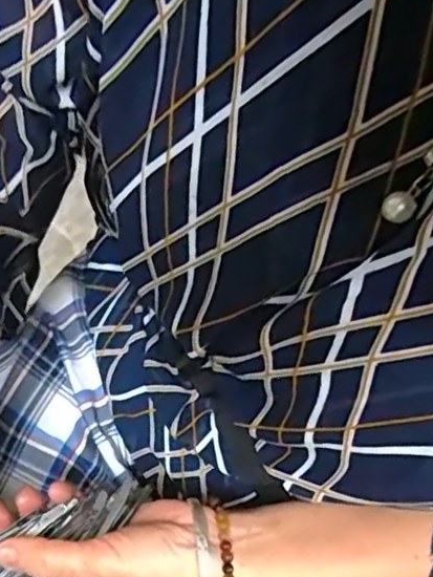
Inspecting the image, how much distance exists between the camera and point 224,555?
0.28 m

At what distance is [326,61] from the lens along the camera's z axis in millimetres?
230

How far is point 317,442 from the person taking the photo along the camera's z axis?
285 mm

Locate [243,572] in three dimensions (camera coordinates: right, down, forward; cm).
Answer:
(1.5, 13.8, 28.2)

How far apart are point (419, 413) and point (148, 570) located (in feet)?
0.46

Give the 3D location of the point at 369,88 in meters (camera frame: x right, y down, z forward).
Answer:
(0.044, -0.058, 0.227)

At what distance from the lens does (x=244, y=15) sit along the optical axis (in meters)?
0.24

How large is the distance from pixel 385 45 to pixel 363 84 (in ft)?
0.04

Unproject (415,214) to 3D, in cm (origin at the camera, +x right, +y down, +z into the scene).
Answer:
(6.3, -2.0, 23.2)

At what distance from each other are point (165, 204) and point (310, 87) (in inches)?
3.21

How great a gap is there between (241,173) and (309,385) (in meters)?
0.09

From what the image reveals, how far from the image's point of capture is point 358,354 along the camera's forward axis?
0.838ft

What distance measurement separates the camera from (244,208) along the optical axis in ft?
0.87

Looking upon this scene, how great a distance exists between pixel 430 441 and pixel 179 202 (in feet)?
0.47

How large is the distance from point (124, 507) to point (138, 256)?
0.14 metres

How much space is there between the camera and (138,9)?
0.27 m

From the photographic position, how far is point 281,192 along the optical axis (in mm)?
251

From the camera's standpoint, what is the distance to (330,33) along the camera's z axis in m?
0.23
